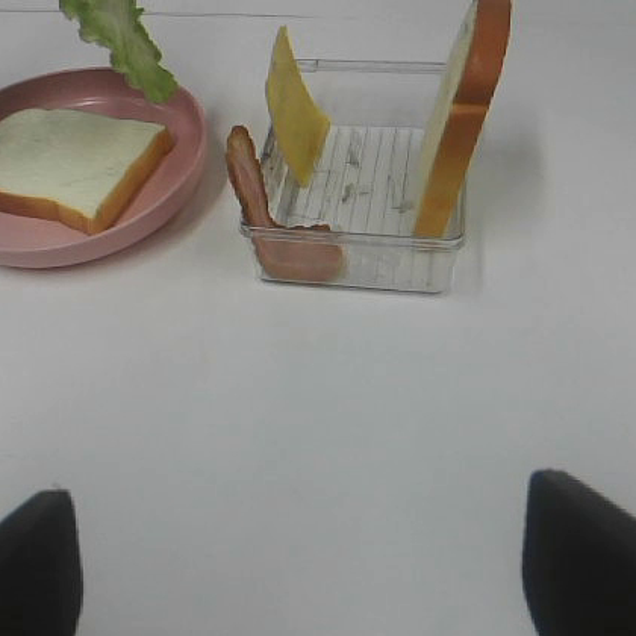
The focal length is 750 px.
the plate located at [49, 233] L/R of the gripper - left
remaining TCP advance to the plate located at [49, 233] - 0.410 metres
